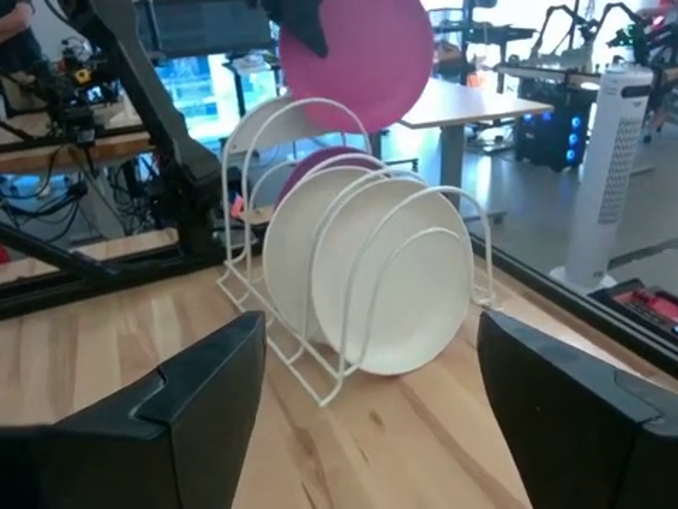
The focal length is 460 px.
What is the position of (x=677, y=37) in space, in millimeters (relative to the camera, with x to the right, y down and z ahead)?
(2240, -1435, 2957)

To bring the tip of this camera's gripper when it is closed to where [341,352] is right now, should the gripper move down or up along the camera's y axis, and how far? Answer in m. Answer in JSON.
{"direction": "down", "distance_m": 0.072}

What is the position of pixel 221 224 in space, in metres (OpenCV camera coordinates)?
(-0.179, -0.046, 0.693)

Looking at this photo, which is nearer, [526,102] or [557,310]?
[557,310]

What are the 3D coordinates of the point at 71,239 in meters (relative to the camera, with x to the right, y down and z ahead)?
(-1.155, -0.065, 1.969)

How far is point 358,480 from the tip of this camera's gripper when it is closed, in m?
0.301

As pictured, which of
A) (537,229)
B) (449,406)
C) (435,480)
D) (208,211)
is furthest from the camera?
(537,229)

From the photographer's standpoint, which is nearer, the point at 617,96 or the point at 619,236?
the point at 617,96

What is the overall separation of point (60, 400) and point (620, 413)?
53.0 centimetres

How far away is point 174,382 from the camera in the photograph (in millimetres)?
69

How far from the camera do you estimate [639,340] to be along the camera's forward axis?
464mm

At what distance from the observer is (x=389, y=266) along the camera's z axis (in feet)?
1.385

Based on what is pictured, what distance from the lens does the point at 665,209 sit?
270.0 cm

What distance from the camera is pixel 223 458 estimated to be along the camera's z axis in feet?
0.255

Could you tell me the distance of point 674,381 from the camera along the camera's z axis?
427mm

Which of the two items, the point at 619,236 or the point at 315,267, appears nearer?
the point at 315,267

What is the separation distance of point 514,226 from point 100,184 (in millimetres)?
2139

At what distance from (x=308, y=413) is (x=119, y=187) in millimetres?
1763

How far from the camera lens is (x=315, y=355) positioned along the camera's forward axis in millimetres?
460

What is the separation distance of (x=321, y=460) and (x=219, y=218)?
1.373 feet

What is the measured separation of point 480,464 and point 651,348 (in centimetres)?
23.0

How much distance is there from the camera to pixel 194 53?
3632 millimetres

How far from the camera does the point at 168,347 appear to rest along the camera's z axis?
1.736 feet

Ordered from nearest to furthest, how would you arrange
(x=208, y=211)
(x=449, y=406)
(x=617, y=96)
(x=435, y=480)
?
(x=435, y=480) < (x=449, y=406) < (x=208, y=211) < (x=617, y=96)

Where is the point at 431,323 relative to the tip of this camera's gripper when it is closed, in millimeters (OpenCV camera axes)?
(85, 53, 366)

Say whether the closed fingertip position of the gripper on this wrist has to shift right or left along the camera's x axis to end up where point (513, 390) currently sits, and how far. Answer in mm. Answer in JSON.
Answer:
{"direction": "right", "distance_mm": 22}

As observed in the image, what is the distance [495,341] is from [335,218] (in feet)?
1.080
